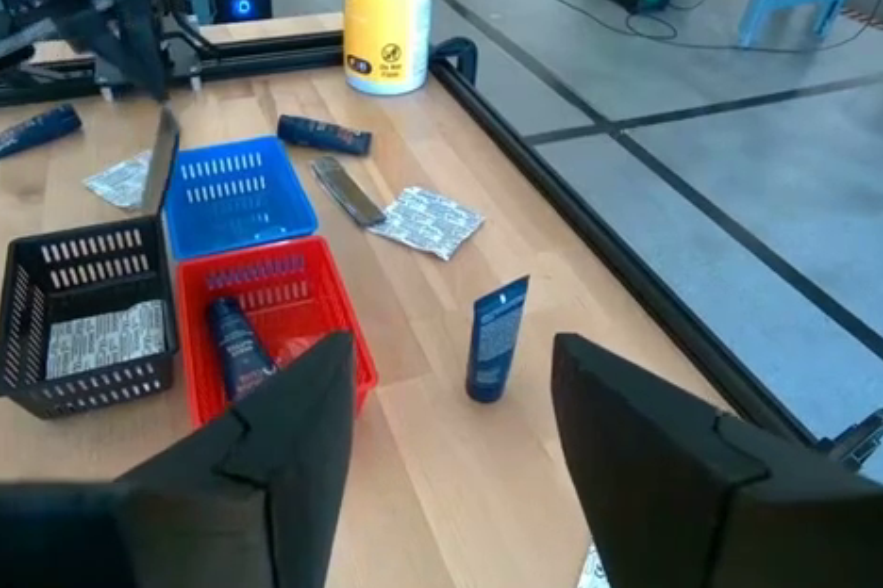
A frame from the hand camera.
1. How far should the end effector advance along its axis to be level with the small blue tube at (500, 306)? (Unit: cm) Leave out the unit.
25
2. am I lined up on the small blue tube at (500, 306) to within 5.1 cm
Reply YES or NO.
NO
